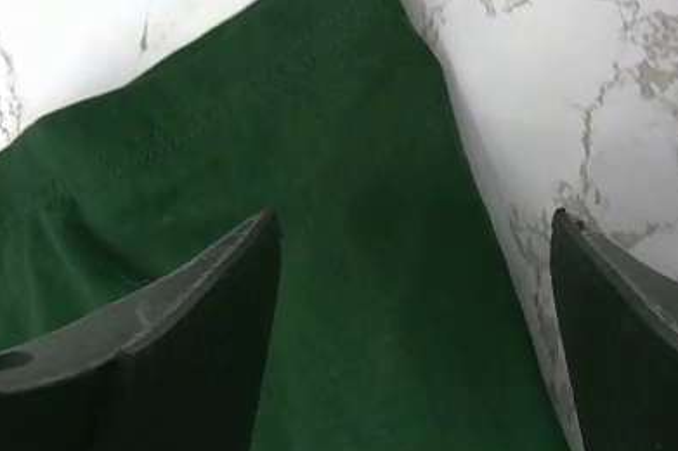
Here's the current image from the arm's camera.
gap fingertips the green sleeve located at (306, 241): 42 mm
